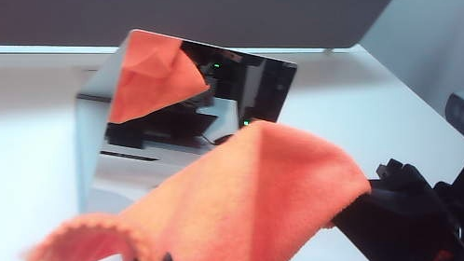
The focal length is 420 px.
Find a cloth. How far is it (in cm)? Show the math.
Location: (159, 76)
Opposite edges: (130, 32), (161, 109)
Span in the image = √((161 - 130)² + (109 - 32)²) = 83 px
Actual span ≈ 8.2 cm
Distance from the camera = focal length · actual span / span in the image = 420 · 8.2 / 83 = 41.5 cm
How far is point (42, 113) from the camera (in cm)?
57.1
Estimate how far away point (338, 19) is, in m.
1.00
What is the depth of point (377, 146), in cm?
84.1
